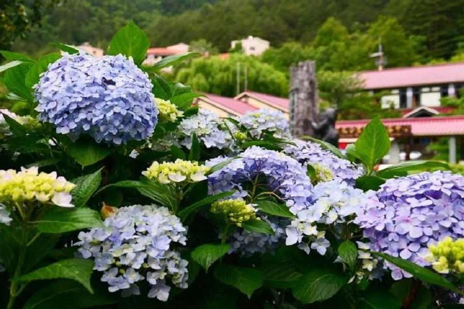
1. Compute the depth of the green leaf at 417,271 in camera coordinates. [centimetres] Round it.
Around 109 centimeters
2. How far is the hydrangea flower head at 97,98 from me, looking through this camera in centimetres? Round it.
Around 116 centimeters
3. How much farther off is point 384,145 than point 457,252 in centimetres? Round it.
Around 17 centimeters
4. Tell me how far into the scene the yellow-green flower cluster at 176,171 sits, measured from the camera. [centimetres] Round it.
Around 114 centimeters
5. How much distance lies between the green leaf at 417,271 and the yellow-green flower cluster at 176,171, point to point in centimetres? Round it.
Around 38 centimeters
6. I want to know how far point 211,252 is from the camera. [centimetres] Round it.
Around 113 centimeters
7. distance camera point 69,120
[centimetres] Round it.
Around 116 centimeters
